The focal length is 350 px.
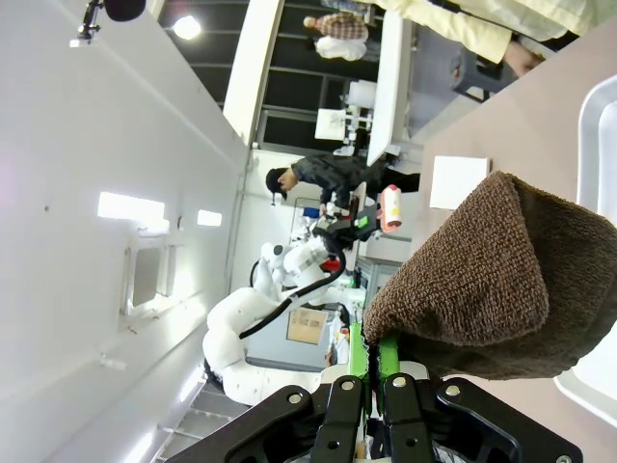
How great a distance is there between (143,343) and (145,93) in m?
2.115

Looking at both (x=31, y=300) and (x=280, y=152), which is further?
(x=280, y=152)

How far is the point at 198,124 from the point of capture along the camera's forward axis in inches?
139.07

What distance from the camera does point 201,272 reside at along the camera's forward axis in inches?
168.37

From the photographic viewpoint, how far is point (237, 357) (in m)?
0.905

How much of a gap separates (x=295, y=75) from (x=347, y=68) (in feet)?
2.894

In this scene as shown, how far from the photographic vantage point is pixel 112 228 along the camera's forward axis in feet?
7.360

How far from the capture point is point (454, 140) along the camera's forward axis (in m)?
0.800

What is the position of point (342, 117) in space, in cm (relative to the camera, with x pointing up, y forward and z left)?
(173.4, 467.7, -55.0)

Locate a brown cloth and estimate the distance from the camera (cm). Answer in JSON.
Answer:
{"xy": [502, 279], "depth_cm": 10.3}

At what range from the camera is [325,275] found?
3.683 ft

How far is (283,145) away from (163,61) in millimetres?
3313

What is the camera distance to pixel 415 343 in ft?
0.405

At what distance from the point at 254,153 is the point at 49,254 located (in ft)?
14.306

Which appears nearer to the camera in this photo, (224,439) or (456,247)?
(224,439)

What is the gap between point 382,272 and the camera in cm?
243.9

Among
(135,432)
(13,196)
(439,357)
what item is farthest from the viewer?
(135,432)

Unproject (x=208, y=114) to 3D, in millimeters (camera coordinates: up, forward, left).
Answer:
(1477, 3804, 1094)
